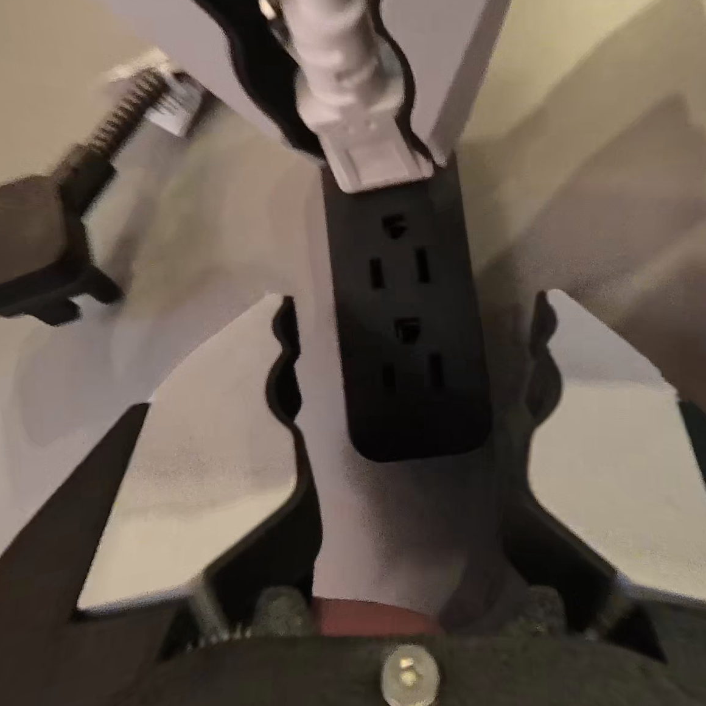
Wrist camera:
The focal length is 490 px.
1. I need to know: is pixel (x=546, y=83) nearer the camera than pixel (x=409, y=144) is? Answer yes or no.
No.
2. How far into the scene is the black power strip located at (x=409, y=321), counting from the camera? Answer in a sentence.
The black power strip located at (x=409, y=321) has a depth from the camera of 13 centimetres.
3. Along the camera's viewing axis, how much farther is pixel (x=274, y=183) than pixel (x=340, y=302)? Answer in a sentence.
The depth of pixel (x=274, y=183) exceeds that of pixel (x=340, y=302) by 4 centimetres.
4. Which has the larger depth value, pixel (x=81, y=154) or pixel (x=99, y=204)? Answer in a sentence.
As for pixel (x=81, y=154) and pixel (x=99, y=204), the farther away is pixel (x=99, y=204).
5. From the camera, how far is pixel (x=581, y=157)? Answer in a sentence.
From the viewpoint of this photo, pixel (x=581, y=157) is 14 centimetres away.
